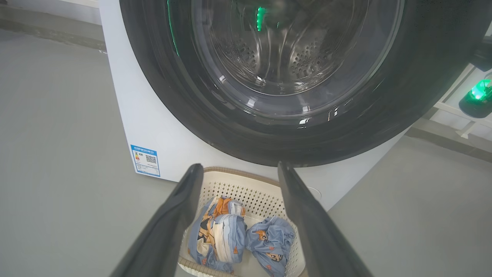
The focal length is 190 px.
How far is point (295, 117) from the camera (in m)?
0.369
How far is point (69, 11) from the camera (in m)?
0.944
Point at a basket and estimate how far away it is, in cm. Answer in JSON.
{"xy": [248, 187], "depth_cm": 48.8}
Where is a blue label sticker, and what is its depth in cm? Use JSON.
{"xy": [146, 160], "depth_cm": 48.1}
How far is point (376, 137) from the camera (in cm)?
31.4
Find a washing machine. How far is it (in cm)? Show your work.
Position in the image: (262, 82)
Edge pixels: (118, 105), (432, 105)
Apparent size = 432 − 118 = 314 px
True size ≈ 54.6 cm
Depth = focal length × true size / apparent size = 190 × 54.6 / 314 = 33.0 cm
